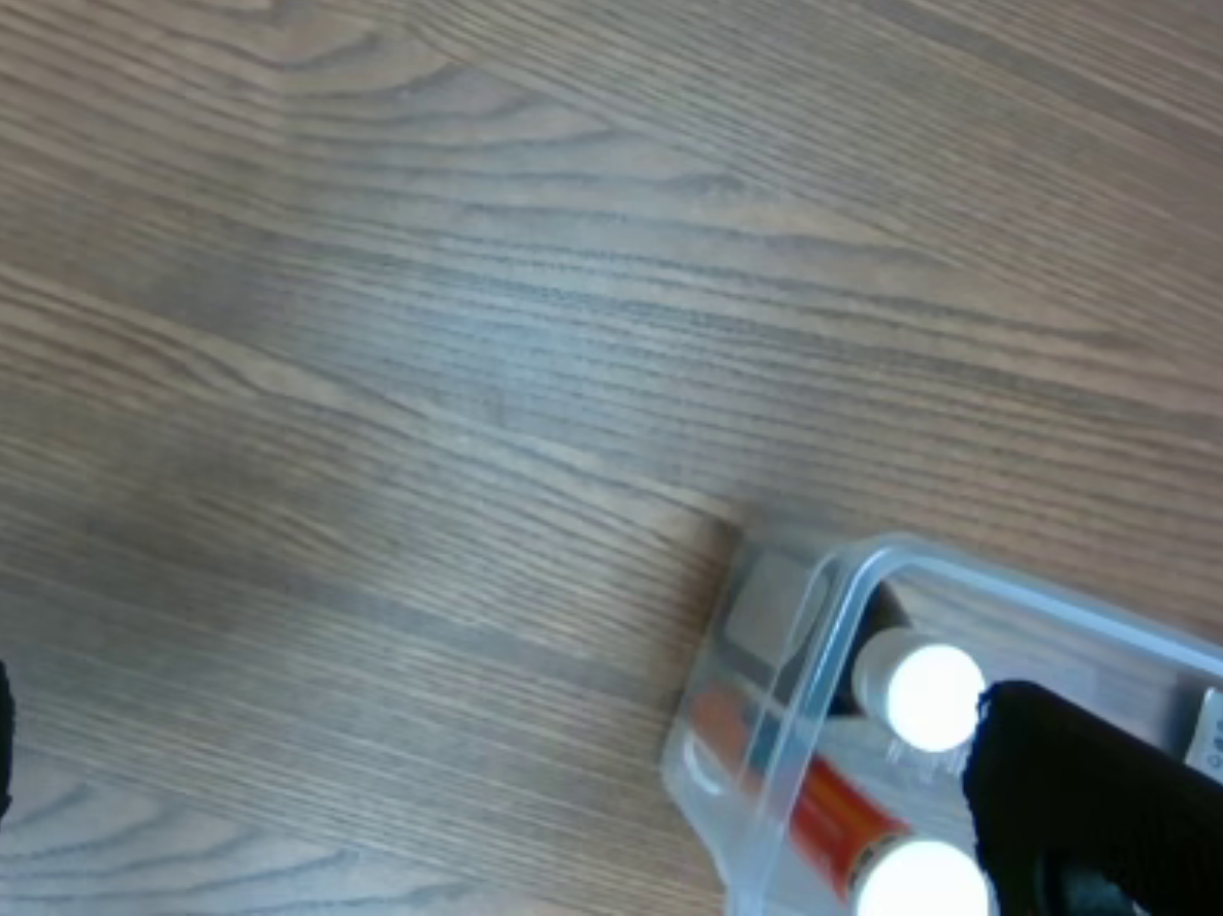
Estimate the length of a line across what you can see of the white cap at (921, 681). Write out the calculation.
Physical size ≈ 2.7 cm
Edge pixels: (895, 734), (940, 645)
Size in pixels = sqrt((940 - 895)^2 + (734 - 645)^2) = 100 px
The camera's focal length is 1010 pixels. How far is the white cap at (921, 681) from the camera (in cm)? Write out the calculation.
Distance from the camera = focal length * physical size / size in pixels = 1010 * 2.7 / 100 = 27.3 cm
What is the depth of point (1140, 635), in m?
0.35
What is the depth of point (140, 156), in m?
0.35
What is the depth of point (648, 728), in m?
0.38
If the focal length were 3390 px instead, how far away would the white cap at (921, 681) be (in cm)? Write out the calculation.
Distance from the camera = focal length * physical size / size in pixels = 3390 * 2.7 / 100 = 91.5 cm
